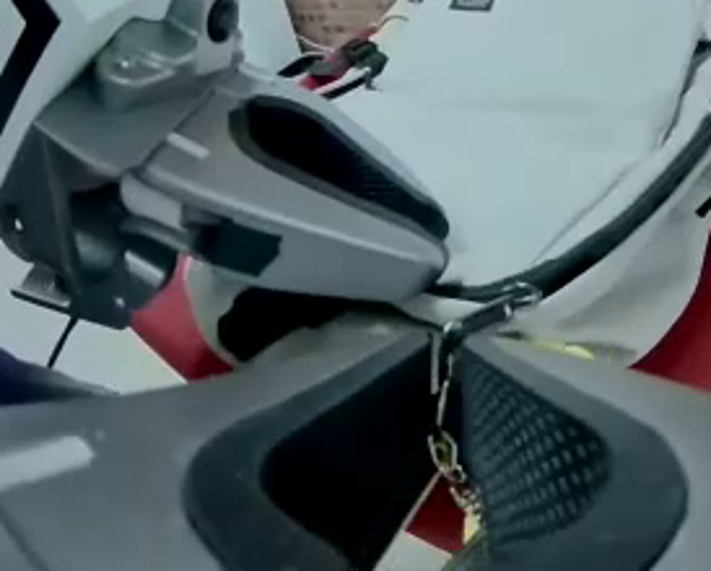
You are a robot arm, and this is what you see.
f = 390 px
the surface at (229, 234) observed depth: 5 inches
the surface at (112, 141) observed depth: 4 inches
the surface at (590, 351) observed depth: 6 inches
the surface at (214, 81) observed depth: 5 inches
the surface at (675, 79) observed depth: 6 inches
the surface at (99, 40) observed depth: 3 inches
